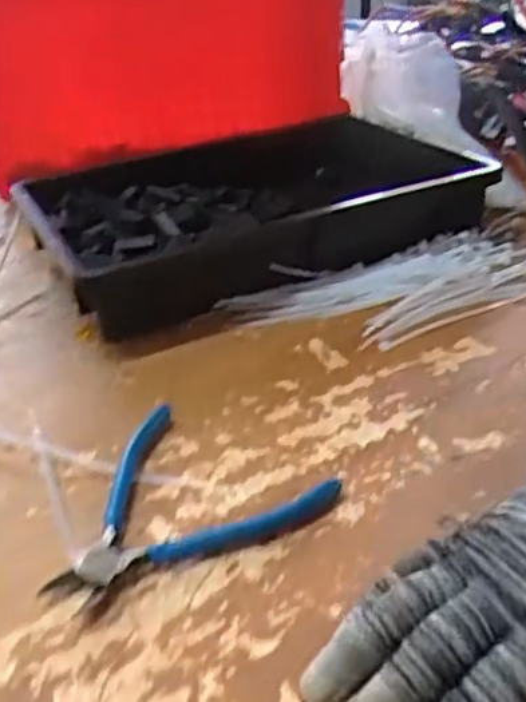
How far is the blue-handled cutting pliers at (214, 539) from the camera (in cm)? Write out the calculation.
Edge pixels: (64, 543), (342, 482)
Actual size across the line of sight ≈ 15.4 cm
Apparent size = √((342 - 64)² + (543 - 482)²) = 285 px
Focal length ≈ 790 px
Depth = focal length · actual size / apparent size = 790 · 15.4 / 285 = 42.7 cm
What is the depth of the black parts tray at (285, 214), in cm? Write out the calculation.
Edge pixels: (57, 265), (501, 170)
Actual size across the line of sight ≈ 40.8 cm
Apparent size = √((501 - 57)² + (265 - 170)²) = 454 px
Depth = focal length · actual size / apparent size = 790 · 40.8 / 454 = 71.0 cm
